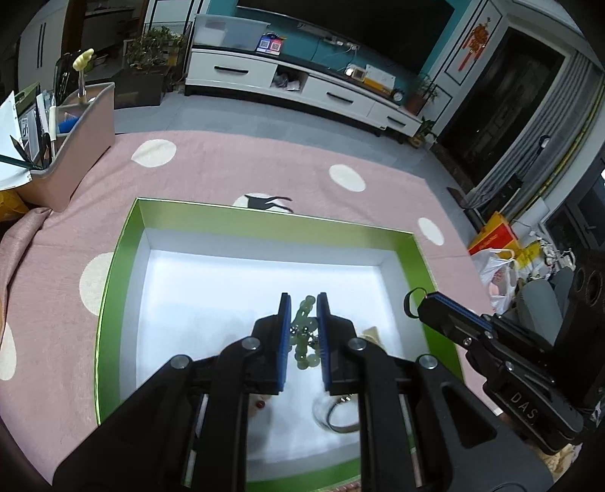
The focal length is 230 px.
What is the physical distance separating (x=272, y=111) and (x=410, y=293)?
5.347 feet

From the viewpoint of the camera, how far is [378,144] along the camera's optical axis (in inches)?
71.30

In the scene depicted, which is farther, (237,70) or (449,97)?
(449,97)

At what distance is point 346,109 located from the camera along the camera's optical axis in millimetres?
1634

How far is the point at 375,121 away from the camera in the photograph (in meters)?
1.755

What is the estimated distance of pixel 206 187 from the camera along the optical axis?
27.3cm

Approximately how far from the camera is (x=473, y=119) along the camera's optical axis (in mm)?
1967

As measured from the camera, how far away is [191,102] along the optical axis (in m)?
1.237

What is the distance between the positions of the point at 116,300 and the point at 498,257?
116.9 cm

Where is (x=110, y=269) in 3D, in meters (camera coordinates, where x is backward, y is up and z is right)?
(-0.108, -0.018, -0.121)

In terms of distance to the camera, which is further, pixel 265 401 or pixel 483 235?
pixel 483 235

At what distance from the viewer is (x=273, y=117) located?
4.695 feet

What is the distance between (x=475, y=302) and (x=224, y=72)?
173.2 centimetres

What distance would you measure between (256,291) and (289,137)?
1303 millimetres

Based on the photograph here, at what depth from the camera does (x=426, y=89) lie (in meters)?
1.696

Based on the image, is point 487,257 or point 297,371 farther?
point 487,257

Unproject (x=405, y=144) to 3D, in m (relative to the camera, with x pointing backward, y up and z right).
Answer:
(-2.146, 1.013, 1.088)
